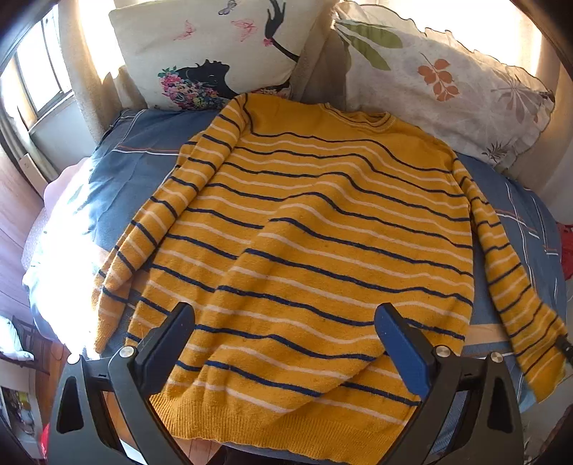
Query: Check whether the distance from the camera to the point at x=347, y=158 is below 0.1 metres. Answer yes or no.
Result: no
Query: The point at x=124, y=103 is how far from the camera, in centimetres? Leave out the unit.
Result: 40.4
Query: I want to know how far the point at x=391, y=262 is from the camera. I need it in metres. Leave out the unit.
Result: 0.218
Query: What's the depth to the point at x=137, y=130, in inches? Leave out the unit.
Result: 14.3
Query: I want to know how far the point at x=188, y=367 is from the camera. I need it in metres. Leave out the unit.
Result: 0.166
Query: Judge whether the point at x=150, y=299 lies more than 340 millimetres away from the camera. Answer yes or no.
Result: no
